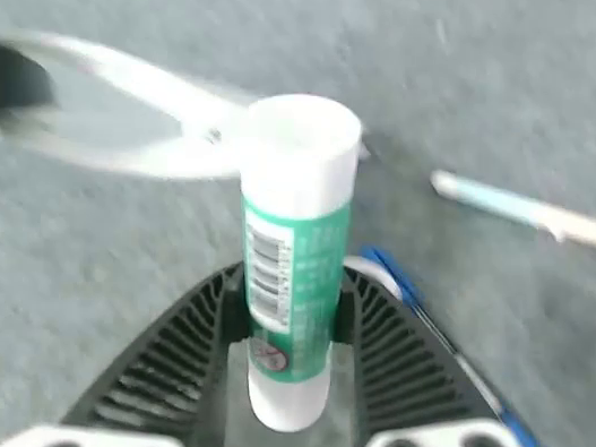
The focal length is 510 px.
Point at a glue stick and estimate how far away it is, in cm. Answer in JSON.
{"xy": [295, 237], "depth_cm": 9.9}
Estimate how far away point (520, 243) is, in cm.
29.6
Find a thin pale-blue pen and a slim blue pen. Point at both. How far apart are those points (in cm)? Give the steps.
Thin pale-blue pen: at (538, 215), depth ≈ 30.1 cm
Slim blue pen: at (394, 271), depth ≈ 30.0 cm
Gap across the image ≈ 9.1 cm
Depth gap = 30.1 - 30.0 = 0.1 cm
Distance = √(gap across the image² + depth gap²) = √(9.1² + 0.1²) = 9.1 cm
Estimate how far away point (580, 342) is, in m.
0.265
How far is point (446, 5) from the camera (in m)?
0.398
